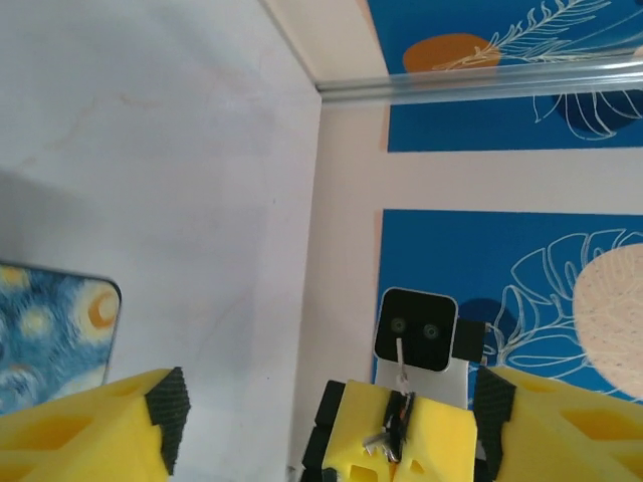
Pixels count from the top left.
Comparing the spot at (x=241, y=43) with the spot at (x=174, y=108), the object at greater depth is the spot at (x=241, y=43).
Relative to the camera, the spot at (x=136, y=43) sits at a depth of 327 mm.
The spot at (x=468, y=129) lies at roughly 723 mm from the camera.
The distance from the camera to the spot at (x=459, y=118) comes out to 731 mm.
As for the spot at (x=376, y=46) and the spot at (x=214, y=105), the farther away is the spot at (x=376, y=46).
